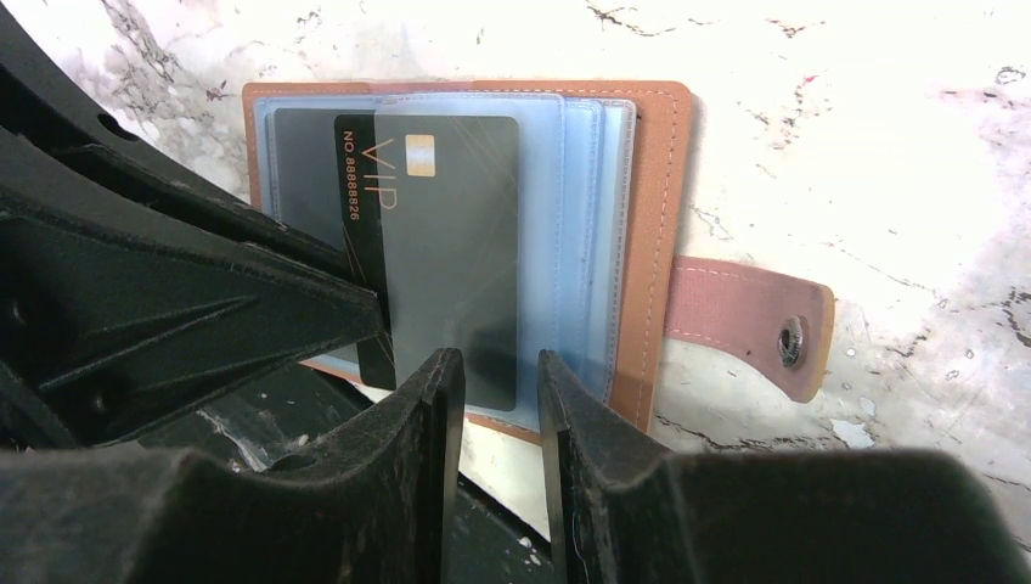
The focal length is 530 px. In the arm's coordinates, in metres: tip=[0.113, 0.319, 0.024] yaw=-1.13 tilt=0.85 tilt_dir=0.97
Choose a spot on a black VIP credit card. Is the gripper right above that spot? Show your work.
Black VIP credit card: pixel (427, 167)
Going straight down, the gripper lands at: (505, 359)
Gap right in the picture ≈ -0.017 m
Gap up in the picture ≈ 0.053 m
Picture right, in the arm's axes = (cos(yaw), sin(yaw)) = (cos(-1.13), sin(-1.13)) = (0.427, -0.904)
Picture up, in the arm's axes = (-sin(yaw), cos(yaw)) = (0.904, 0.427)
Move = gap right · picture right + gap up · picture up = -0.017 · (0.427, -0.904) + 0.053 · (0.904, 0.427) = (0.041, 0.038) m
New position = tip + move = (0.113, 0.319) + (0.041, 0.038) = (0.154, 0.357) m
Distance to move = √(0.041² + 0.038²) = 0.056 m
Lined up (within 0.02 m)? 0.056 ≥ 0.02, so no
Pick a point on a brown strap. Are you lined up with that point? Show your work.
Brown strap: pixel (742, 309)
Going straight down, the gripper lands at: (505, 359)
Gap right in the picture ≈ 0.061 m
Gap up in the picture ≈ 0.018 m
Picture right, in the arm's axes = (cos(yaw), sin(yaw)) = (cos(-1.13), sin(-1.13)) = (0.427, -0.904)
Picture up, in the arm's axes = (-sin(yaw), cos(yaw)) = (0.904, 0.427)
Move = gap right · picture right + gap up · picture up = 0.061 · (0.427, -0.904) + 0.018 · (0.904, 0.427) = (0.042, -0.047) m
New position = tip + move = (0.113, 0.319) + (0.042, -0.047) = (0.155, 0.272) m
Distance to move = √(0.042² + (-0.047)²) = 0.063 m
Lined up (within 0.02 m)? 0.063 ≥ 0.02, so no
